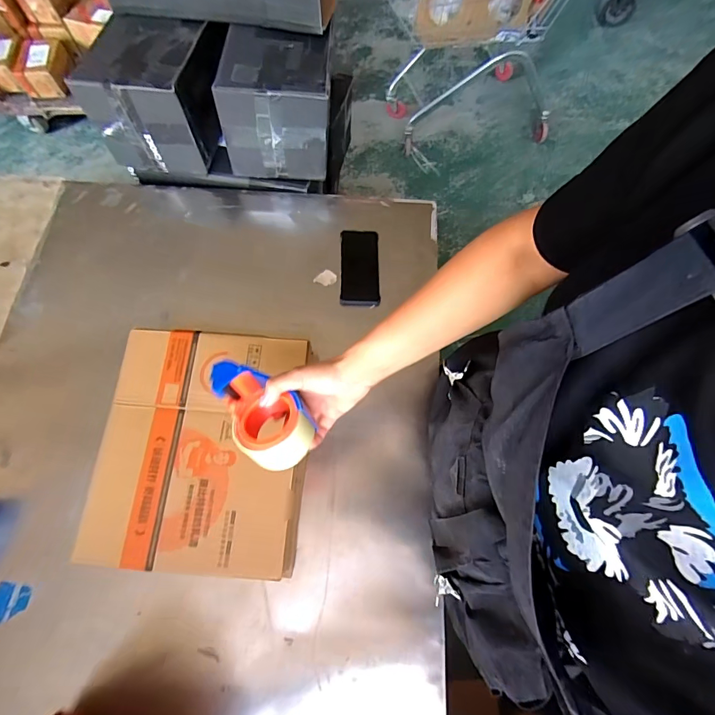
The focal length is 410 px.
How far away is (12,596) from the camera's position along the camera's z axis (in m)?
0.61

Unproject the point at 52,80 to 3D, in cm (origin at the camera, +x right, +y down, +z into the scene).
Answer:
(-155.2, -140.6, 204.8)

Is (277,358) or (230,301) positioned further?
(230,301)

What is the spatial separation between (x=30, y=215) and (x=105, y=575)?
83.0cm

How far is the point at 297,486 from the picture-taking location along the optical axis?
0.64 m

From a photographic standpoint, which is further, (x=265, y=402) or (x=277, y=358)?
(x=277, y=358)

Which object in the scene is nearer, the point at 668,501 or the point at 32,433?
the point at 668,501

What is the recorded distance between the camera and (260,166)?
868mm

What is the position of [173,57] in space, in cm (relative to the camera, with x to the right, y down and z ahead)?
(-35.6, -58.0, 78.4)

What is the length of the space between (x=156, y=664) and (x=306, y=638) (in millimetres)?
211

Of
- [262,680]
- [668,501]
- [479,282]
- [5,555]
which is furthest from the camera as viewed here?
[5,555]

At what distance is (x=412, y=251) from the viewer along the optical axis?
0.81m

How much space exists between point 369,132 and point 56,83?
1.62 metres

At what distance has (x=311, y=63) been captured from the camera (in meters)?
0.78

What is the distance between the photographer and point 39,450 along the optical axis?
0.70 meters

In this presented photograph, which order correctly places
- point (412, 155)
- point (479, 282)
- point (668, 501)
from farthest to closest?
point (412, 155) > point (479, 282) > point (668, 501)

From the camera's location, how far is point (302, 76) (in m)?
0.75

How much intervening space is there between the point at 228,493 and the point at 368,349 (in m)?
0.32

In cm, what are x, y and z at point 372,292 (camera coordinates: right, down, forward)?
(2.8, -12.1, 75.9)

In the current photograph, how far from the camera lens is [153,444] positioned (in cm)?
62.2

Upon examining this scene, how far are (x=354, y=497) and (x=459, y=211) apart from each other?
5.538ft

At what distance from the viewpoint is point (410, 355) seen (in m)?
0.47

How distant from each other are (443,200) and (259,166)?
1.35m
